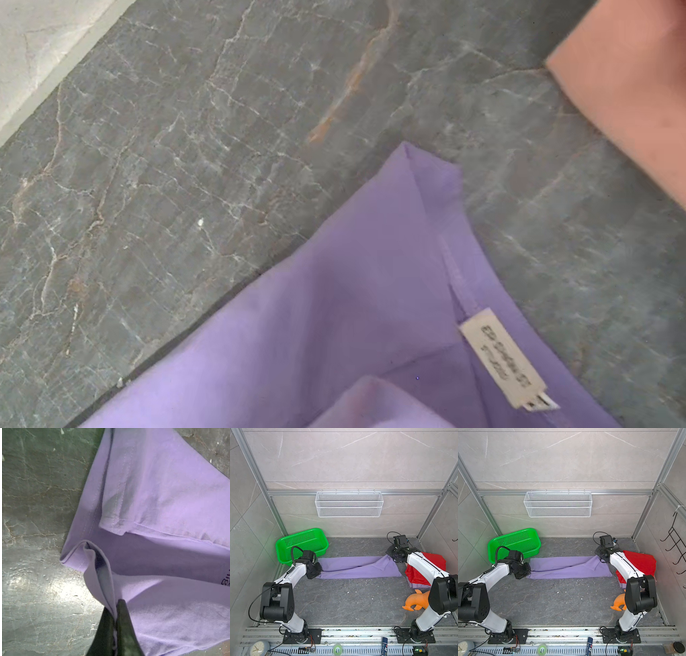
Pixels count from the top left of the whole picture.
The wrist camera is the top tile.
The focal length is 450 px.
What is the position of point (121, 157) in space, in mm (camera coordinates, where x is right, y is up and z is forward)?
(-152, 36, 291)

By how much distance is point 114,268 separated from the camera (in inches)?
10.95

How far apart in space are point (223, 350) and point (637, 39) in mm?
224

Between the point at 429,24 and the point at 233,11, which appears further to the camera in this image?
the point at 233,11

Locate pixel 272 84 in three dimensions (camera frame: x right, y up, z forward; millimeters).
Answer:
(-45, 71, 272)

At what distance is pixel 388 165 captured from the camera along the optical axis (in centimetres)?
23.1

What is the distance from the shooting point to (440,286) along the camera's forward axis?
22.8cm

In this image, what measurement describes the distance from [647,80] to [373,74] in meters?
0.12

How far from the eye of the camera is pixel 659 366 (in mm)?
206

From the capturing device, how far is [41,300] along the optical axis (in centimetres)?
28.9

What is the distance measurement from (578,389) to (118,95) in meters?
0.31

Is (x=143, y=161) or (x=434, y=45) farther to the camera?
(x=143, y=161)

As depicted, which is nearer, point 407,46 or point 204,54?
point 407,46

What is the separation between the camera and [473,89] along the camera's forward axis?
0.801 ft

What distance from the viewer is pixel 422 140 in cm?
24.6

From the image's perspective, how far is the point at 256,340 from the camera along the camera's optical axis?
0.794ft

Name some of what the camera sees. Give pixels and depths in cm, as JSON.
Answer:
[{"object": "collar label", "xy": [508, 363], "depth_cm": 21.6}]

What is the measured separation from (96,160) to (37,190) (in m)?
0.06
